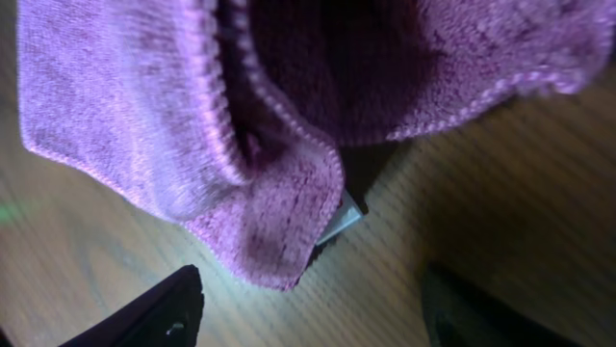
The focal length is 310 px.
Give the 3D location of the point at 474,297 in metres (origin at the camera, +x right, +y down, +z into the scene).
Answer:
(0.039, 0.029, 0.072)

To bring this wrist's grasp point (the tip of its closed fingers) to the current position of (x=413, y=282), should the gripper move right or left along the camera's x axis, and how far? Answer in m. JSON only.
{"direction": "right", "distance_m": 0.034}

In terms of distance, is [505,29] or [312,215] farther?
[312,215]

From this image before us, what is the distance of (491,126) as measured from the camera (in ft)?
0.267

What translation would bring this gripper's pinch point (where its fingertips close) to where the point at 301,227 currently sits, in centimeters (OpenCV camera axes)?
(-0.1, -1.8, 0.0)

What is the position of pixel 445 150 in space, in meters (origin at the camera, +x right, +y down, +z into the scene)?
(0.039, -0.006, 0.087)

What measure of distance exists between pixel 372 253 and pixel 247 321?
0.066 m

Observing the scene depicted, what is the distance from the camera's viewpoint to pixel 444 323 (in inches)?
2.89

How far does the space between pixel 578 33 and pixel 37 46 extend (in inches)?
7.30

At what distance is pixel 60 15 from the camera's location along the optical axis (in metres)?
0.125

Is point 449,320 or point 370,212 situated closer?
point 449,320

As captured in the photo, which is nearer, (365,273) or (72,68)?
(365,273)

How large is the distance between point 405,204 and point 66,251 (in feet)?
0.645

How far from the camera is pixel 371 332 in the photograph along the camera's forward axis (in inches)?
4.26

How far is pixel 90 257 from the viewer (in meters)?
0.174

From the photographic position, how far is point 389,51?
0.080 metres

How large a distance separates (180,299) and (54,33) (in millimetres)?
124

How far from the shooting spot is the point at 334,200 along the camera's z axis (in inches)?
3.32

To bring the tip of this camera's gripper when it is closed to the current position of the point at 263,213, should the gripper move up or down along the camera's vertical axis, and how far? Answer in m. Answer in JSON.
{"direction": "up", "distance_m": 0.021}

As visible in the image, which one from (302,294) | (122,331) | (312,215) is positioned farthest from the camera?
(302,294)

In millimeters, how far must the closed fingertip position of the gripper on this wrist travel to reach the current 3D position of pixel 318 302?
25

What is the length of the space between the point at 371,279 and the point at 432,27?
77mm

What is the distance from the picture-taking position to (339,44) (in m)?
0.084

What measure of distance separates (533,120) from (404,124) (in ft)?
0.104

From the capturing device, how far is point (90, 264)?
6.89 inches

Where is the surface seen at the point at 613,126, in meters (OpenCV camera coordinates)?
(0.071, -0.010, 0.071)

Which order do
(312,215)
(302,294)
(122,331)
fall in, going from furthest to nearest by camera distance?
(302,294)
(312,215)
(122,331)
